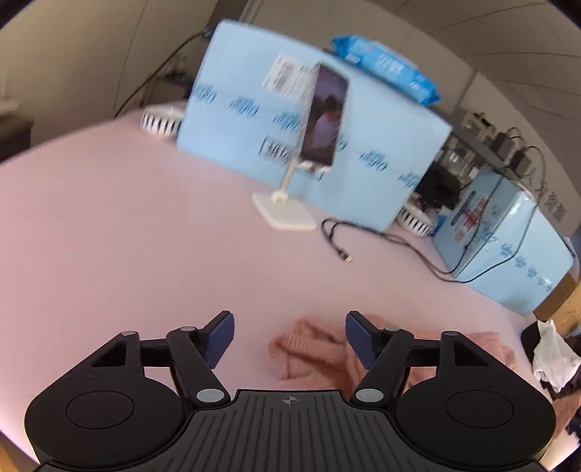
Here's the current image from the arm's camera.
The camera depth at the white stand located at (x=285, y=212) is 42.6 cm.
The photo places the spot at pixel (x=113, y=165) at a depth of 32.0 cm.
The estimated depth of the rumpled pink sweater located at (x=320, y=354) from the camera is 23.3 cm.
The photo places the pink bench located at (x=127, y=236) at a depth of 24.9 cm.
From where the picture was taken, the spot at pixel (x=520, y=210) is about 45.3 cm away.
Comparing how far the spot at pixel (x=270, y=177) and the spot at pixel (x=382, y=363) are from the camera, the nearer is the spot at pixel (x=382, y=363).
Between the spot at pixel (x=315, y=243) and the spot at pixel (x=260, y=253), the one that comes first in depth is the spot at pixel (x=260, y=253).
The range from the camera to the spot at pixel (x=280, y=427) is 4.9 cm.
